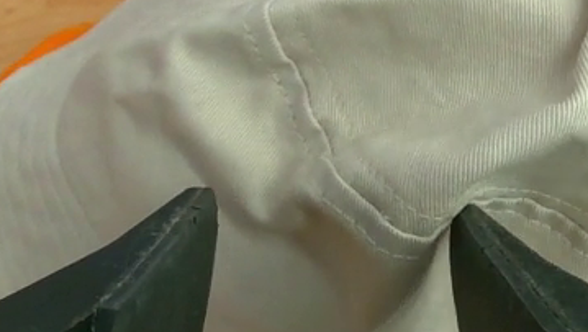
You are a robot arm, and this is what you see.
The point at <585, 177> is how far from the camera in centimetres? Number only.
14.1
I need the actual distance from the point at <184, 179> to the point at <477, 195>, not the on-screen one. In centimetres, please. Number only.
6.5
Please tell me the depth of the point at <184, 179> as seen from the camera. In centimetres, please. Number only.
16.1
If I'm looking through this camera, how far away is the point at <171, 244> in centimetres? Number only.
11.4
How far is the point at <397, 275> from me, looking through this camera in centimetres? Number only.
14.4
